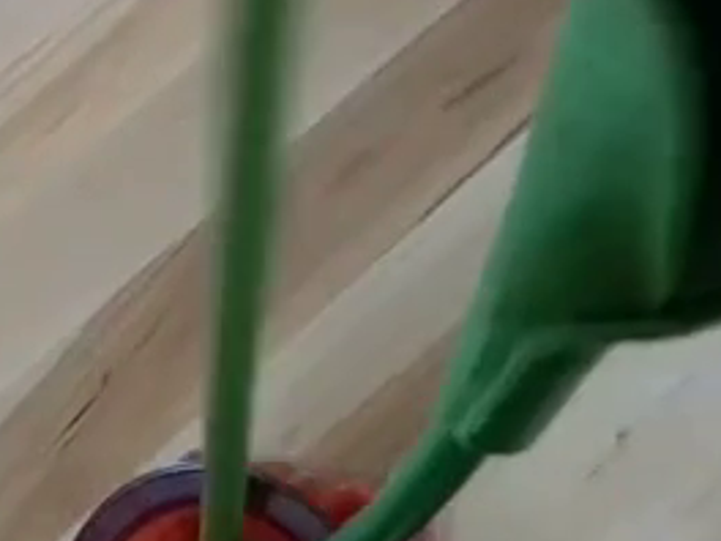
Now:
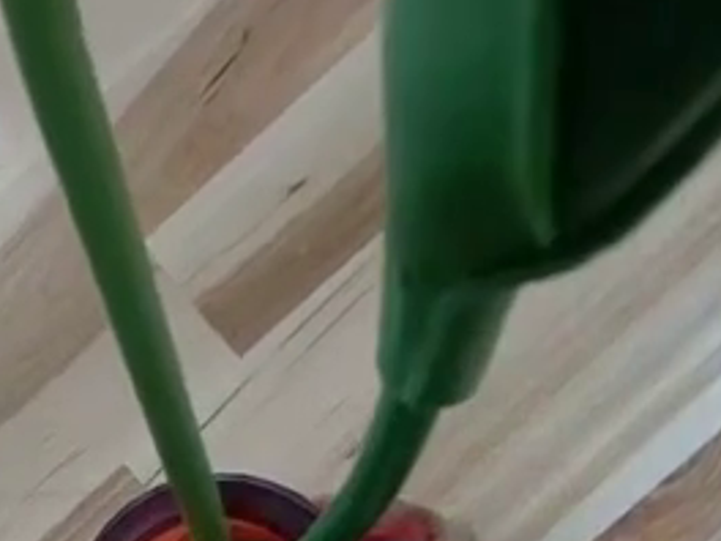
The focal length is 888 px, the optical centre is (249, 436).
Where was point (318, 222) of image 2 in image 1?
hidden
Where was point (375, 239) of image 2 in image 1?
out of view
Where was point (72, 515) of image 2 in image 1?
out of view
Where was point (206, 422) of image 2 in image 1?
out of view
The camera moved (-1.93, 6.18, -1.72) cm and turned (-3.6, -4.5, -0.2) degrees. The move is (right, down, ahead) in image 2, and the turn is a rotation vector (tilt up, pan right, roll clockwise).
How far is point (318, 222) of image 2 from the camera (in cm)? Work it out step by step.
In image 1: hidden, so can't triangulate
Depth ≈ 22.6 cm
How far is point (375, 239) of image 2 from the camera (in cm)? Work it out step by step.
In image 1: out of view, so can't triangulate
Depth ≈ 22.1 cm
